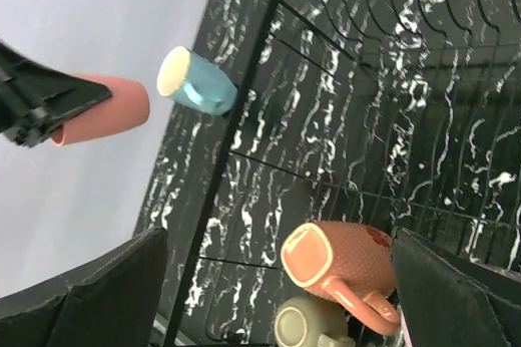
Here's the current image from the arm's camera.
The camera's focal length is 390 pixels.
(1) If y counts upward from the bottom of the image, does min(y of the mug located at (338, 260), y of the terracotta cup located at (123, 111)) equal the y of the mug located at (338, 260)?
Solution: yes
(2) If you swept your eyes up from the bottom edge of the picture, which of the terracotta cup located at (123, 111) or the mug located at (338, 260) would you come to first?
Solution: the mug
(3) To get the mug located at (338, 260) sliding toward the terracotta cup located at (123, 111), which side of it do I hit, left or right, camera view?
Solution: right
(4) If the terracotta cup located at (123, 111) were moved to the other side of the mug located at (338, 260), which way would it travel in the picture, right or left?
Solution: right
